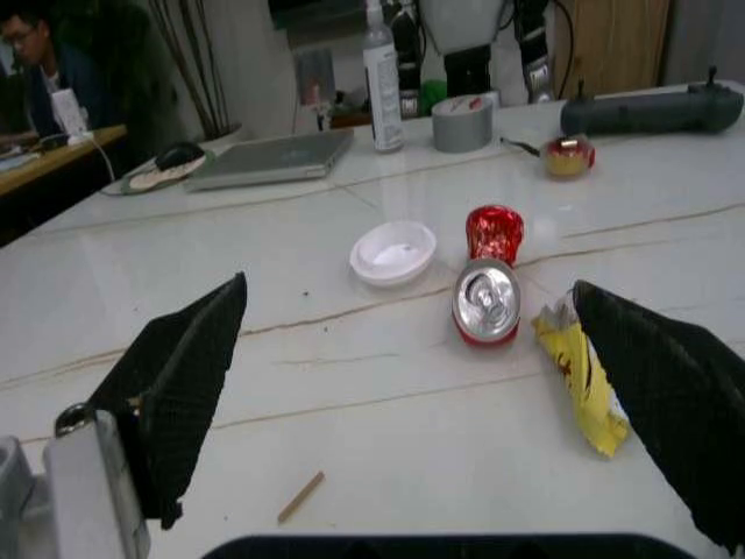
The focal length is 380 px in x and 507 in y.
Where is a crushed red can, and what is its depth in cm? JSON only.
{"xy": [487, 290], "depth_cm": 30.9}
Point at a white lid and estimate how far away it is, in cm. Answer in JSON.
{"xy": [391, 253], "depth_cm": 43.6}
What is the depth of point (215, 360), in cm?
9.7
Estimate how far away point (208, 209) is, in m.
0.663
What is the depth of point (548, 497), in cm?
22.0
